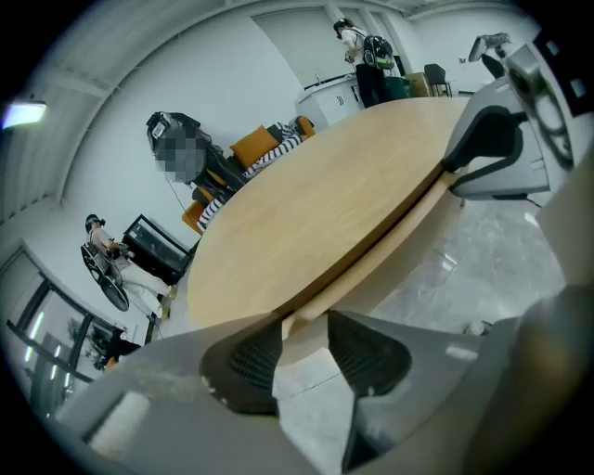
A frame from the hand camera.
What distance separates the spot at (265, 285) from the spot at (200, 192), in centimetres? 201.1 cm.
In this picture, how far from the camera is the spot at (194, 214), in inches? 51.1 in.
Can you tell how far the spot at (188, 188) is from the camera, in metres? 1.535 m.
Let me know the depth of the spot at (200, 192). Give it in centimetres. 154.0 cm.
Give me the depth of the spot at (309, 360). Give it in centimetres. 40.1 cm.
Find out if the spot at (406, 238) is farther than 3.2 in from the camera Yes.
